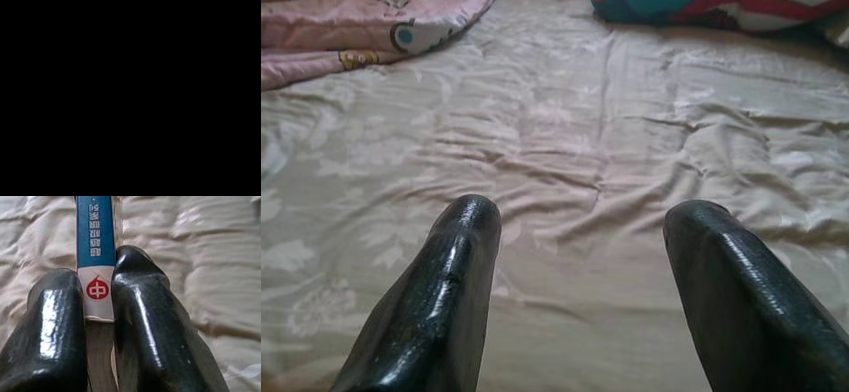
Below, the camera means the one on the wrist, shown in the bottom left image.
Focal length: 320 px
the book at (x=97, y=216) depth estimate: 4 in
sensor-to-spot at pixel (x=27, y=238) distance: 22 in
the spot at pixel (x=241, y=369) z distance from camera: 14 in
the book at (x=97, y=216) → the spot at pixel (x=222, y=241) length: 18 in
the spot at pixel (x=27, y=238) / the spot at pixel (x=148, y=259) distance: 20 in
